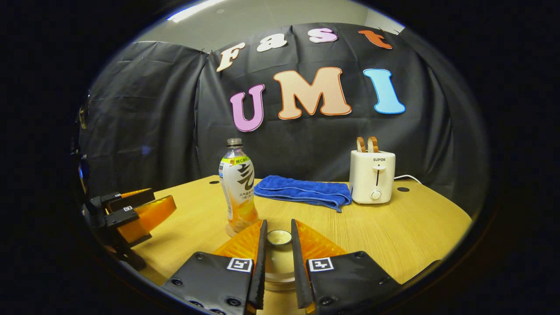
- Depth estimate for the toaster at 372,177, please. No need to be exact.
- 32 cm
- How far is the spot at 279,258 from me, looking through this camera? No need to be exact.
- 9 cm
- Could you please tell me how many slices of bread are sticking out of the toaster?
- There are two slices of bread sticking out of the toaster.
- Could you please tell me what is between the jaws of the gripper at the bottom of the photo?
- A round, pale, cylindrical container
- Which is closer to the camera if you compare the blue towel at 304,191 and pixel 241,74?
- The blue towel at 304,191
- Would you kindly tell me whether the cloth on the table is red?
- No, the cloth on the table is blue.
